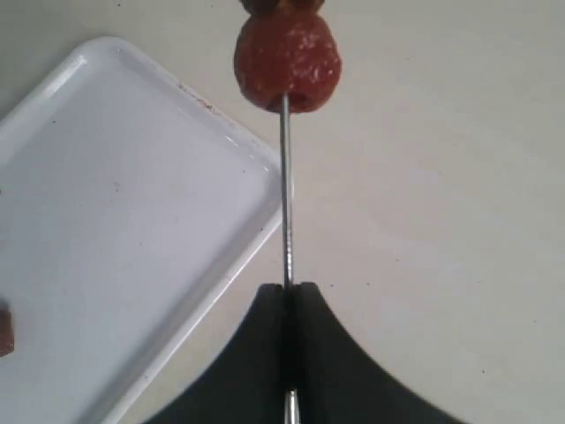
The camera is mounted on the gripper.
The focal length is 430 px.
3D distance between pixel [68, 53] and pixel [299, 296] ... 30.4 centimeters
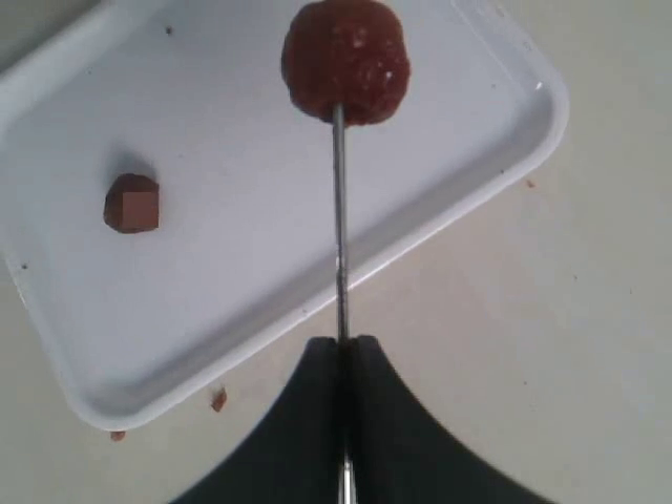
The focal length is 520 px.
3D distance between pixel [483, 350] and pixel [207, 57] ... 19.5 centimeters
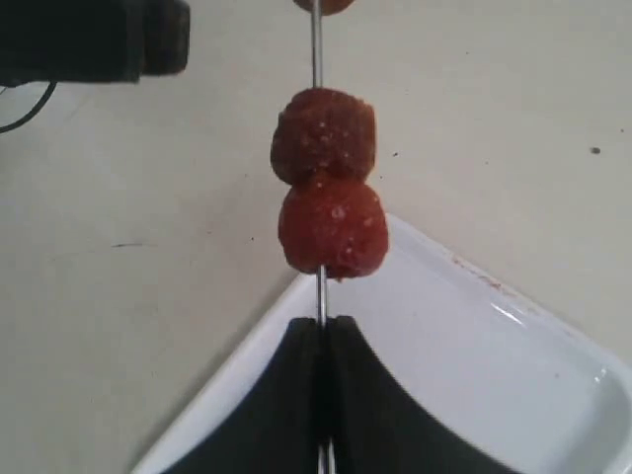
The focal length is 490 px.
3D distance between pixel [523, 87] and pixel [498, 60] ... 3.6 centimeters
